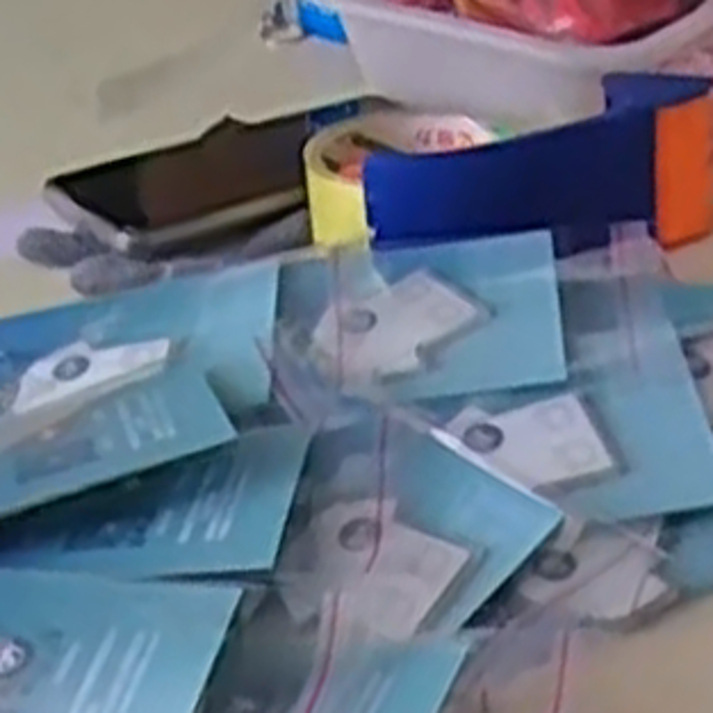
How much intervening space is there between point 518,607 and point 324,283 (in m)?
0.145

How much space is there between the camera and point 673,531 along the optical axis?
1.478 feet

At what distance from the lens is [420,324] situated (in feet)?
1.700

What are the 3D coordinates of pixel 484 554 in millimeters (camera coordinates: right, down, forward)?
(35, 54, 441)

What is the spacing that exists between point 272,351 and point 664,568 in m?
0.148

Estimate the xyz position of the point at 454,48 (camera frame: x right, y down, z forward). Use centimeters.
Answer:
(4.2, -13.1, 67.4)

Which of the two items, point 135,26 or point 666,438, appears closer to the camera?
point 666,438

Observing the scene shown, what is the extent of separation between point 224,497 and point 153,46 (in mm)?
670

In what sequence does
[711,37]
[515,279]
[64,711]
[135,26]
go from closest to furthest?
[64,711] < [515,279] < [711,37] < [135,26]

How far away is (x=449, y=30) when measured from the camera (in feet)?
2.191

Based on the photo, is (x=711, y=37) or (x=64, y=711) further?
(x=711, y=37)

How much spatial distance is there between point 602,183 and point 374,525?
0.571 ft

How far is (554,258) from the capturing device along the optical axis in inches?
21.41

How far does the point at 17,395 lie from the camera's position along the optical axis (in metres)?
0.527

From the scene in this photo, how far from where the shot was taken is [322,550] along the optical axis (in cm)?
44.8

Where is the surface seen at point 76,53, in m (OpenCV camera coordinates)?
(-0.192, -0.208, 1.106)

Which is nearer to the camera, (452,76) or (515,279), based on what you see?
(515,279)

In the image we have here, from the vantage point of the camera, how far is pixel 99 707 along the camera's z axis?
1.189 feet

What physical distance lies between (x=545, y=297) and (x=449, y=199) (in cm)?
6.1

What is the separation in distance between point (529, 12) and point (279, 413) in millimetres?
257

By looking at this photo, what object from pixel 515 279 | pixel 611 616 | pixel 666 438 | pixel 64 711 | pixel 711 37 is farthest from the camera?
pixel 711 37

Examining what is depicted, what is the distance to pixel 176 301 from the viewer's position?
0.549 metres

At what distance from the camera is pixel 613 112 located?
0.577m
